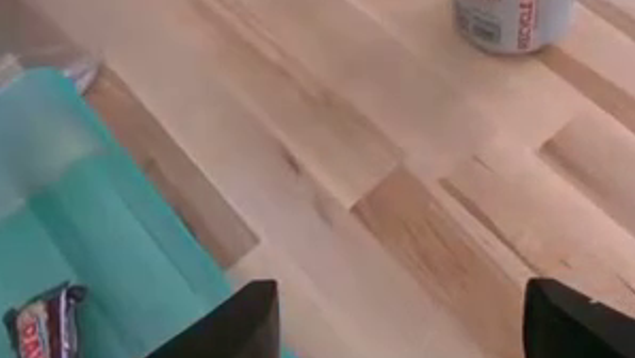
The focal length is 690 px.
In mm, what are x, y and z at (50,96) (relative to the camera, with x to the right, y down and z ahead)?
(-141, -43, 373)

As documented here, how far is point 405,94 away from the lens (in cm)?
38.8

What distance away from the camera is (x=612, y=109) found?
0.36 metres

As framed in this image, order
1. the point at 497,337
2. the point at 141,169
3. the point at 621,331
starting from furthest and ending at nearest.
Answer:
1. the point at 141,169
2. the point at 497,337
3. the point at 621,331

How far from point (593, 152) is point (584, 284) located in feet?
0.23

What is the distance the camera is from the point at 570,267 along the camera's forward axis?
0.33 metres

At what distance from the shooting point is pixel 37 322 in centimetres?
34.4

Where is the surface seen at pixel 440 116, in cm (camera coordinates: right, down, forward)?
(6.7, -3.4, 37.7)

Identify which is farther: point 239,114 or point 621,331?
point 239,114

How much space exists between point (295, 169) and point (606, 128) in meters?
0.17

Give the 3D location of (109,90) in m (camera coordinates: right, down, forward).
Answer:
(-0.128, -0.055, 0.435)

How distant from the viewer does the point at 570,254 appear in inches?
12.94

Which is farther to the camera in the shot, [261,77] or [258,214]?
[261,77]

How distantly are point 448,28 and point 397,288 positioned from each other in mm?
159

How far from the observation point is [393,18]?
16.27 inches

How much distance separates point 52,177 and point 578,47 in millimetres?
310

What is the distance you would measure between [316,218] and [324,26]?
0.413 ft

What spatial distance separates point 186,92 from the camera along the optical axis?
0.42 m

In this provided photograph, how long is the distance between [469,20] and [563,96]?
65mm

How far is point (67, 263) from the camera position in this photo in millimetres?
385

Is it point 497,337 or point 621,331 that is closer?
point 621,331

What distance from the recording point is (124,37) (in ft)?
1.48

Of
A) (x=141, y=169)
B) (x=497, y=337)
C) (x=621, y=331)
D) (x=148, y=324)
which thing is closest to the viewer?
(x=621, y=331)
